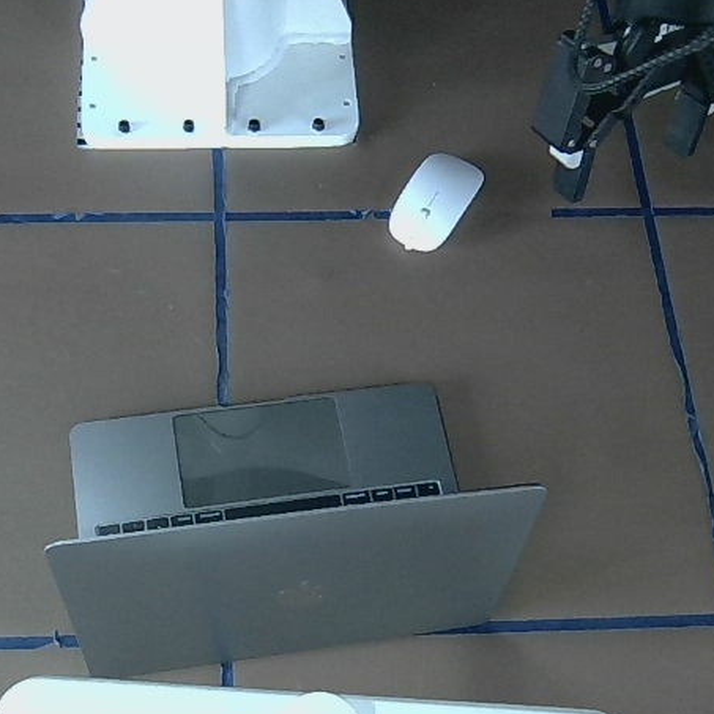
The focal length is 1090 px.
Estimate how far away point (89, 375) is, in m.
0.923
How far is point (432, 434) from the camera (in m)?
0.910
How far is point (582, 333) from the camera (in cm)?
96.6
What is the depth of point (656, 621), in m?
0.853
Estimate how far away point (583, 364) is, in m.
0.954
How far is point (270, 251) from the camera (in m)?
0.980
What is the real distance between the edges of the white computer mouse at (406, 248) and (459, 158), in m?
0.111
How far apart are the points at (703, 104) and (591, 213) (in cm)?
36.4
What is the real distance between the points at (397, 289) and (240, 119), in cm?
23.0
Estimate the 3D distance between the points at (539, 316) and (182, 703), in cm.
62.2
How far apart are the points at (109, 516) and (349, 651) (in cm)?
21.6
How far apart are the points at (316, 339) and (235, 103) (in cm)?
25.7
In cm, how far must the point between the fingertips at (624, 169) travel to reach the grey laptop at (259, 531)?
31.8
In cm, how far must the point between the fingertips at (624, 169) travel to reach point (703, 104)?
5.7
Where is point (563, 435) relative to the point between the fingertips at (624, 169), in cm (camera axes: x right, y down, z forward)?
2.2, 14.9, 25.0
